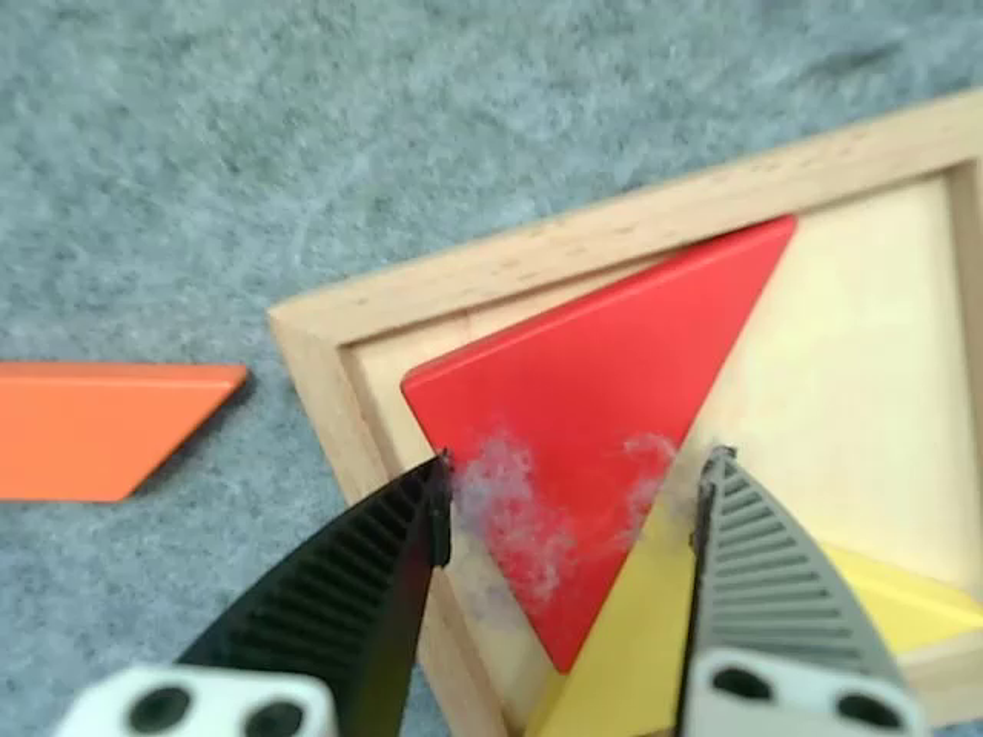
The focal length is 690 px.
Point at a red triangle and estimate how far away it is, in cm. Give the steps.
Pixel: (564, 413)
Edges: (476, 341), (679, 445)
Apparent size = √((679 - 476)² + (445 - 341)²) = 228 px
Real size ≈ 4.0 cm
Depth = focal length · real size / apparent size = 690 · 4.0 / 228 = 12.1 cm
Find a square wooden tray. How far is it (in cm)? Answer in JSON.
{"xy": [851, 380], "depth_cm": 12.6}
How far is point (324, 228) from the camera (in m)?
0.12
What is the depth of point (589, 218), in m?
0.11
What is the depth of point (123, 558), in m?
0.14
